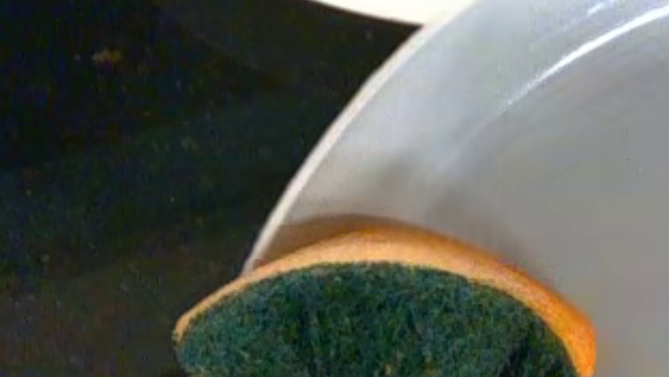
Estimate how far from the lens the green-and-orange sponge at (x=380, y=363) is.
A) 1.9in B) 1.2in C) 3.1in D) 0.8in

C)

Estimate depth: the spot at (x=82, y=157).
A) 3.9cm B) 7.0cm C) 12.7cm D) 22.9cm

C)

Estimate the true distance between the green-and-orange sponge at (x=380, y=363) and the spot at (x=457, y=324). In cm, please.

1.0cm.

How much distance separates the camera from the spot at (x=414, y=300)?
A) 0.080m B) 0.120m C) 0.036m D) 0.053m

A)

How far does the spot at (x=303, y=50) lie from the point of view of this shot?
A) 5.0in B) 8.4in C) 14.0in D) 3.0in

A)

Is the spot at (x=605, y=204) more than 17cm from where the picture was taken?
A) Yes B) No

B)

